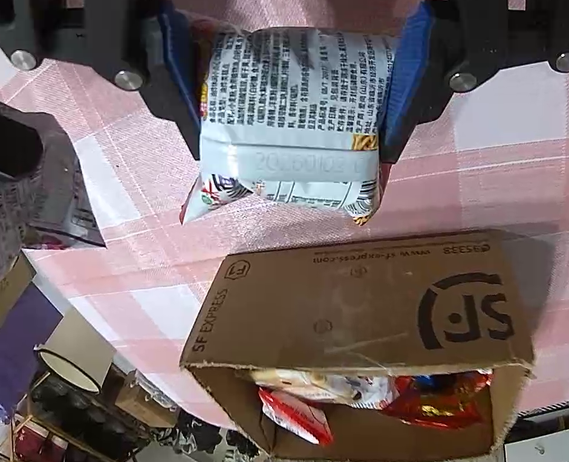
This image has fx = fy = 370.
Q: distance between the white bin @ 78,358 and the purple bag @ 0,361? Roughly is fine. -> roughly 454 mm
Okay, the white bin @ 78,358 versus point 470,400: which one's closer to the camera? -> point 470,400
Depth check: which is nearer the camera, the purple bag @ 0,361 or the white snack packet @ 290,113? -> the white snack packet
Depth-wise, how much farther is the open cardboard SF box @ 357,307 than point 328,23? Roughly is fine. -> roughly 31 mm
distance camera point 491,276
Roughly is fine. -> roughly 196 mm
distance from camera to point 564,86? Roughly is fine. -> roughly 161 mm
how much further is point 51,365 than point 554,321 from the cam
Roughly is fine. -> roughly 835 mm
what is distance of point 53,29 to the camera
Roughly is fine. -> roughly 66 mm
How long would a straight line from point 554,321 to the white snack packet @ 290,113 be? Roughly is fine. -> roughly 328 mm
